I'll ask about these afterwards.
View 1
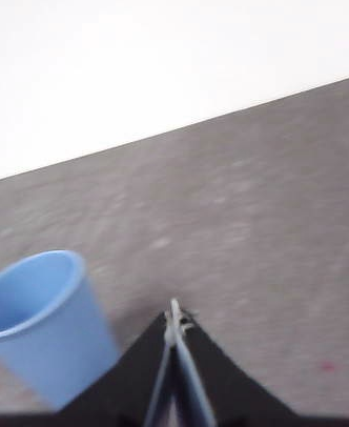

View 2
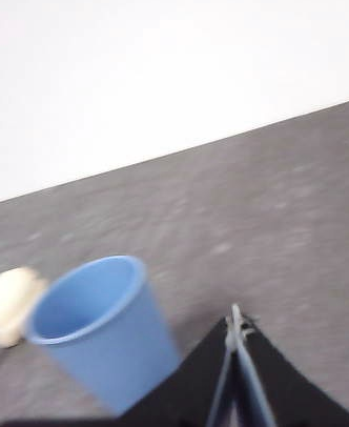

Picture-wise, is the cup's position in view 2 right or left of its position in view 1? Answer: Right
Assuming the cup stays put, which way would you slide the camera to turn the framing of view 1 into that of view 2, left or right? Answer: Left
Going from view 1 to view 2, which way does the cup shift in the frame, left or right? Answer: Right
